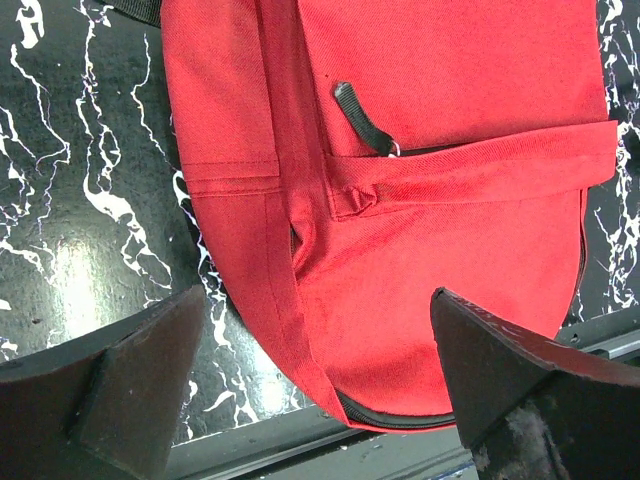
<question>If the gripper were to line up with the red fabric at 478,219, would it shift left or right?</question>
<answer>right</answer>
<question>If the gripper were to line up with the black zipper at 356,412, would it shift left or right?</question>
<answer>right</answer>
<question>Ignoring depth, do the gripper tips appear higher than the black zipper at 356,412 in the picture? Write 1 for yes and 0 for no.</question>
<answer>1</answer>
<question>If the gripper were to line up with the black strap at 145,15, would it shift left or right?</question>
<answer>left</answer>
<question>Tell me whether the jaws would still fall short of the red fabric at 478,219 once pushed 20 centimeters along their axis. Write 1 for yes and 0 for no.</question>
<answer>0</answer>
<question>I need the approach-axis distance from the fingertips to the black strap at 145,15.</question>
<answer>around 19.9 centimeters</answer>
